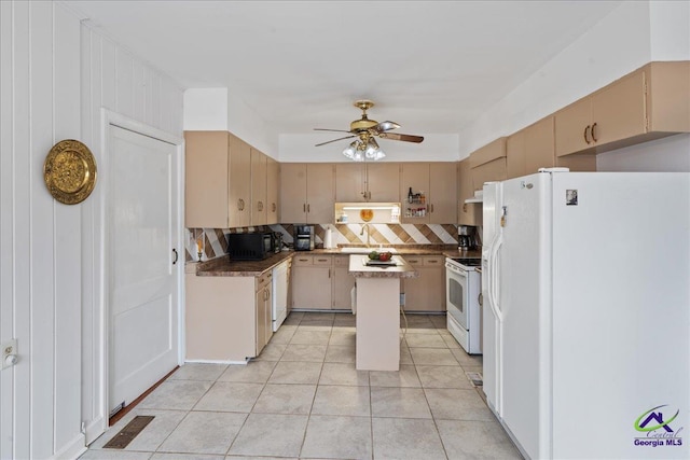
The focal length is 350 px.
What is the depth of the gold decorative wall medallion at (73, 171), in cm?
197.0
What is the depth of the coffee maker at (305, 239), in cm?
530.1
